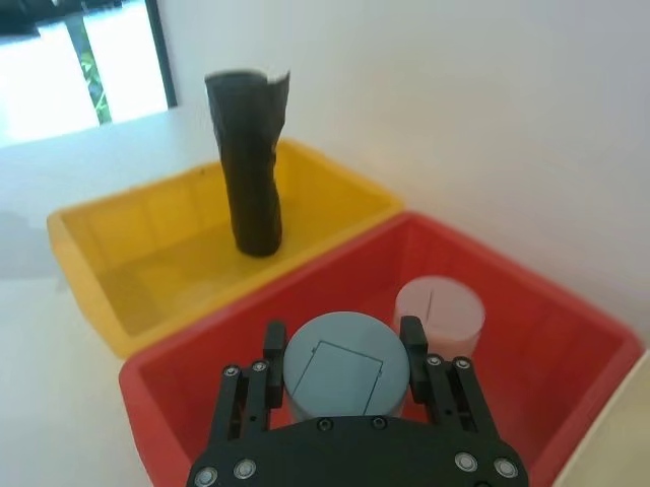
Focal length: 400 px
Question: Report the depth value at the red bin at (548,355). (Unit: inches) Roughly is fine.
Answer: 11 inches

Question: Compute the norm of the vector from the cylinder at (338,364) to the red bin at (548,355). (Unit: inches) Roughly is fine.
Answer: 7 inches

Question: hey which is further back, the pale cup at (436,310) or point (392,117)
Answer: Point (392,117)

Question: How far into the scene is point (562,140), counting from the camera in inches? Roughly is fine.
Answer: 12 inches

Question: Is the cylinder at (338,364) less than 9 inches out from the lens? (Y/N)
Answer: Y

